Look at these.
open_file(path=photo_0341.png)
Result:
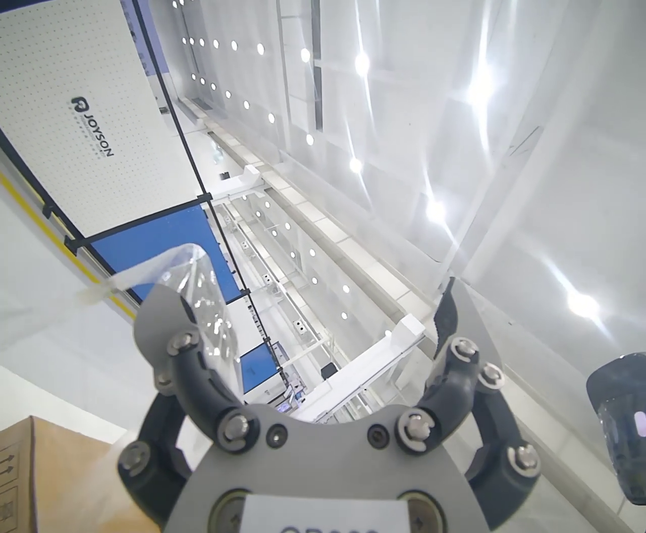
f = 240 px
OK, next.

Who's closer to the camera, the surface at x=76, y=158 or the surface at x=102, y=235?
The surface at x=76, y=158.

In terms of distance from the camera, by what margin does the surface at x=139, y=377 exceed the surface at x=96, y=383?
Roughly 0.5 m.

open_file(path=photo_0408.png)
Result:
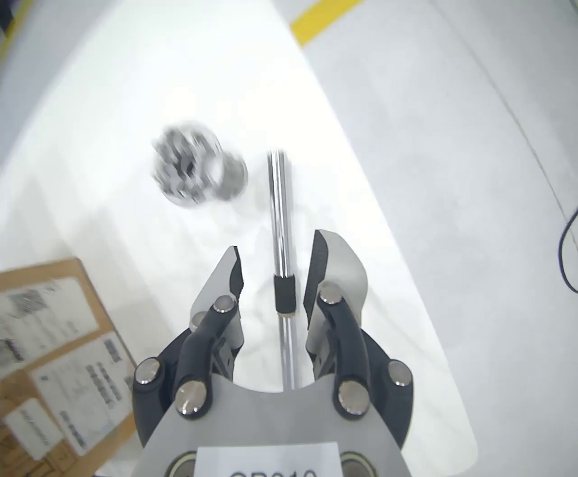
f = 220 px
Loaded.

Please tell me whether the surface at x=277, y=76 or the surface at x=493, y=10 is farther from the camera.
The surface at x=493, y=10.

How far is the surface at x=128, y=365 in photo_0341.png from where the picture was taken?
Roughly 1.9 m.

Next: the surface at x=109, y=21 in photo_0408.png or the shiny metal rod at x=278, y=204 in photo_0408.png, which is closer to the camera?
The shiny metal rod at x=278, y=204 in photo_0408.png.

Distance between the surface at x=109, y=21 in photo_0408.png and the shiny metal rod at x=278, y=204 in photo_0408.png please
Roughly 0.3 m.

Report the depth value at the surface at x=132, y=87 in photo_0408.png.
Roughly 0.2 m.

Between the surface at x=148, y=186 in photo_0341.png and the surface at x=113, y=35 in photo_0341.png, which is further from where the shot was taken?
The surface at x=148, y=186 in photo_0341.png.

